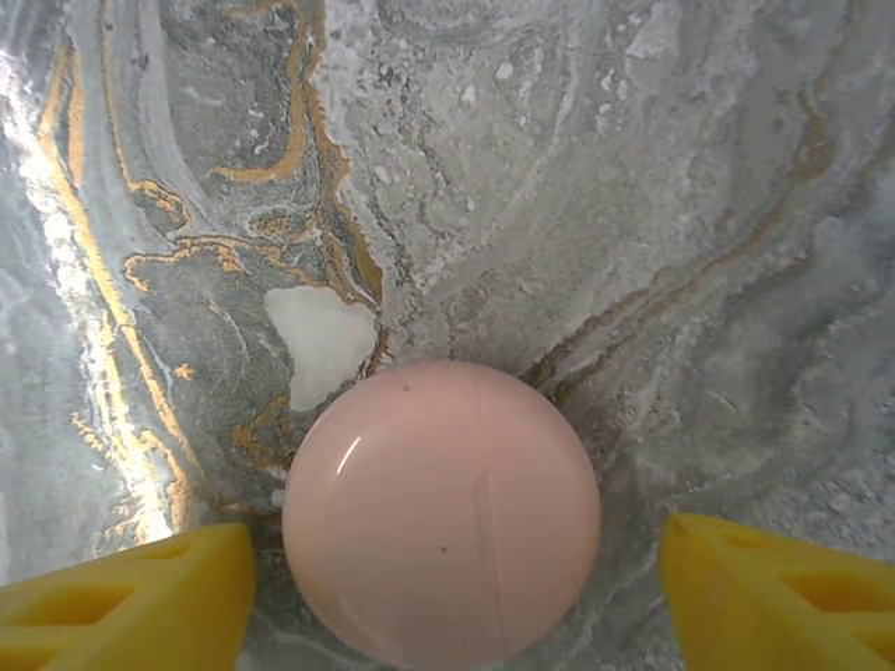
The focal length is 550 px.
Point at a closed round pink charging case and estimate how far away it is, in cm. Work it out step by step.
Pixel: (441, 510)
Edge pixels: (283, 515), (600, 515)
Size in the image = 600 − 283 = 317 px
True size ≈ 4.8 cm
Distance = focal length × true size ÷ size in the image = 550 × 4.8 ÷ 317 = 8.3 cm
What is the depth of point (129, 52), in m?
0.084
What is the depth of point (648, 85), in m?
0.089
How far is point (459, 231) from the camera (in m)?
0.091
